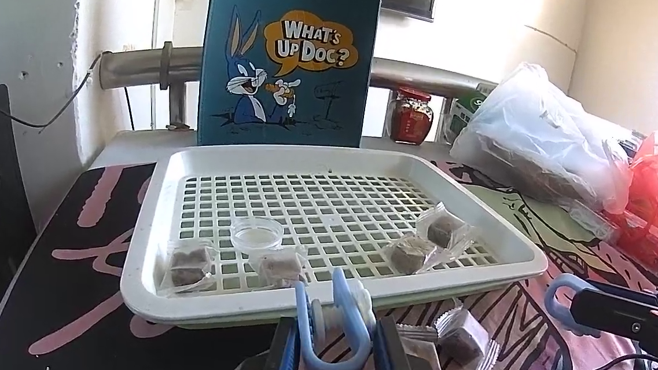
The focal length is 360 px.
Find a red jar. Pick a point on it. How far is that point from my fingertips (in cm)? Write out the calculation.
Where the fingertips would meet: pixel (333, 329), depth ~ 13.1 cm
Red jar: pixel (410, 123), depth ~ 61.6 cm
Ahead = object depth - fingertip depth = 61.6 - 13.1 = 48.5 cm
Right of the fingertips ~ 14.0 cm
Down from the fingertips ~ -24.0 cm
Distance = sqrt(ahead**2 + right**2 + down**2) = sqrt(48.5**2 + 14.0**2 + (-24.0)**2) = 55.9 cm
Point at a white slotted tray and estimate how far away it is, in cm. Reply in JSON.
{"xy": [342, 204], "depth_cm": 34.5}
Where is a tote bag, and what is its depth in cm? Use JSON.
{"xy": [290, 29], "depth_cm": 45.2}
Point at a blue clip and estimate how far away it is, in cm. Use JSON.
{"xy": [567, 280], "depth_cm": 15.8}
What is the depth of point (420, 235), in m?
0.286
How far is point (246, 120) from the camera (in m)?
0.492
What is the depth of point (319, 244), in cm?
28.0
